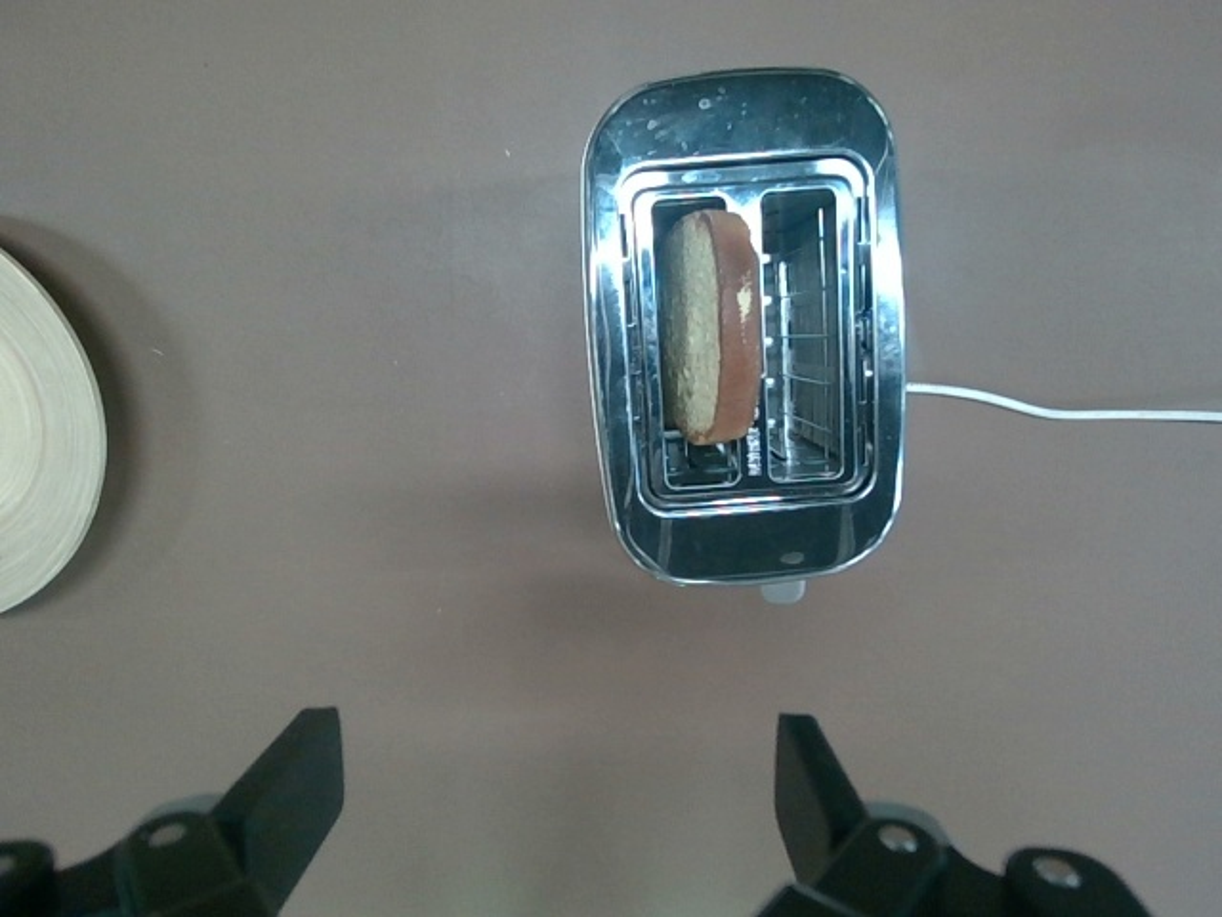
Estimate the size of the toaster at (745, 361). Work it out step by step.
Physical size ~ 24.7 cm
Opposite edges: (736, 72), (753, 584)
Apparent size = sqrt((753 - 736)**2 + (584 - 72)**2) = 512 px
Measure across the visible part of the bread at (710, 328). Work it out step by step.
Physical size ~ 10.0 cm
Opposite edges: (707, 210), (714, 441)
Apparent size = sqrt((714 - 707)**2 + (441 - 210)**2) = 231 px
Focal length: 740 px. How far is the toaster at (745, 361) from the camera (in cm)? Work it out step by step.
Depth = focal length * physical size / apparent size = 740 * 24.7 / 512 = 35.7 cm
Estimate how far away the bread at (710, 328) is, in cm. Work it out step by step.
Depth = focal length * physical size / apparent size = 740 * 10.0 / 231 = 32.0 cm
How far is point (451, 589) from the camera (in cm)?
56.9
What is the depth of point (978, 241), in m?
0.534
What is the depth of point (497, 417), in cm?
55.0
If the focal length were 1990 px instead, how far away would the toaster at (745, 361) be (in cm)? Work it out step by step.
Depth = focal length * physical size / apparent size = 1990 * 24.7 / 512 = 96.0 cm
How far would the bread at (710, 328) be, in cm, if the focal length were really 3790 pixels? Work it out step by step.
Depth = focal length * physical size / apparent size = 3790 * 10.0 / 231 = 164.1 cm
